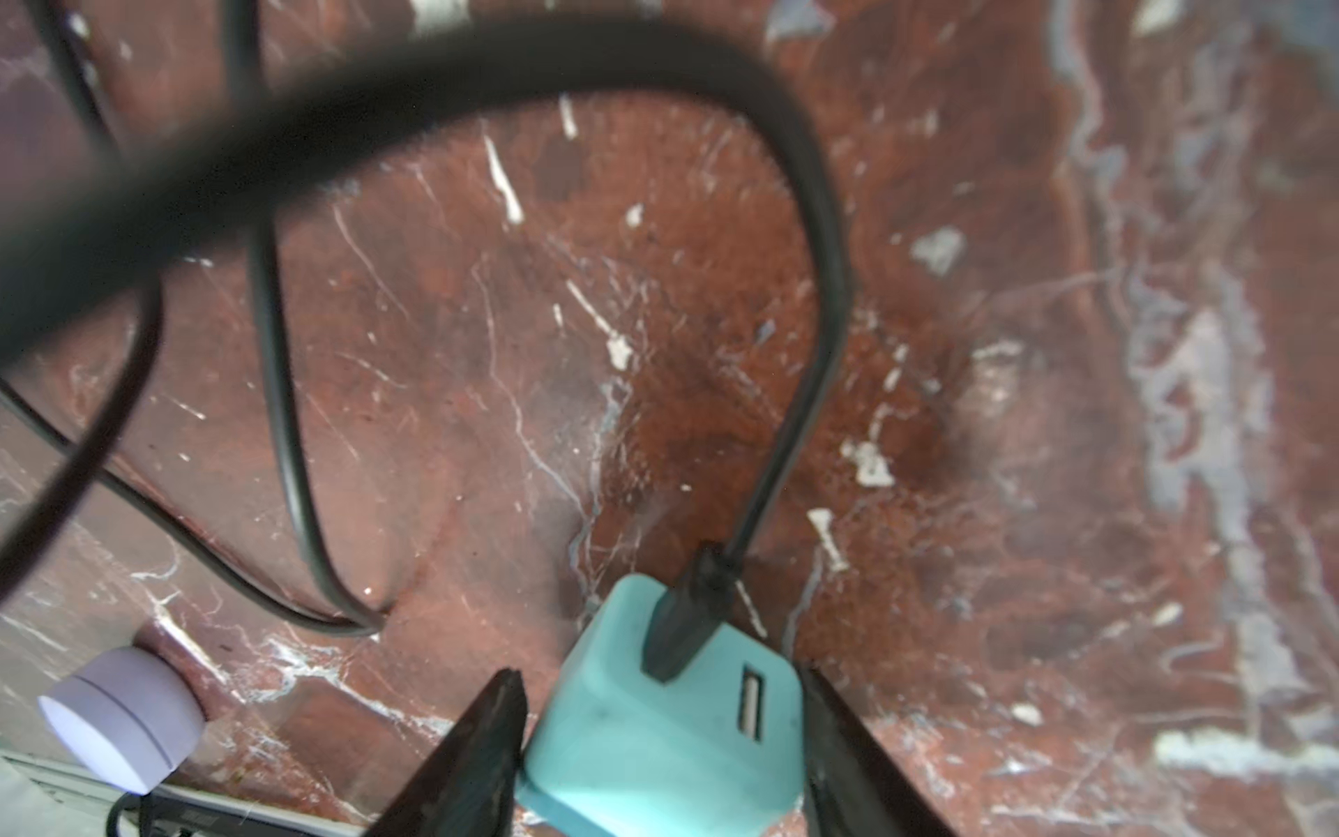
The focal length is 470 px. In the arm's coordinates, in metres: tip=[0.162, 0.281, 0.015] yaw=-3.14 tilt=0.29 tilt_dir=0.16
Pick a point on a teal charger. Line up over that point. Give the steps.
Teal charger: at (652, 747)
Where the gripper would land: (656, 690)
Offset right in the image ≈ 0.004 m
Offset up in the image ≈ 0.013 m, after correcting for the viewing angle (in raw pixels, the point is below the landing spot)
Image right, in the arm's axes = (cos(yaw), sin(yaw)) = (cos(-3.14), sin(-3.14)) = (-1.000, -0.002)
Image up, in the arm's axes = (-sin(yaw), cos(yaw)) = (0.002, -1.000)
Move = offset right × image right + offset up × image up = 0.004 × (-1.000, -0.002) + 0.013 × (0.002, -1.000) = (-0.004, -0.013) m
Target = tip + move = (0.162, 0.281) + (-0.004, -0.013) = (0.158, 0.268) m
Distance to move = √((-0.004)² + (-0.013)²) = 0.014 m
Lined up already (within 0.02 m)? 0.014 < 0.02, so yes
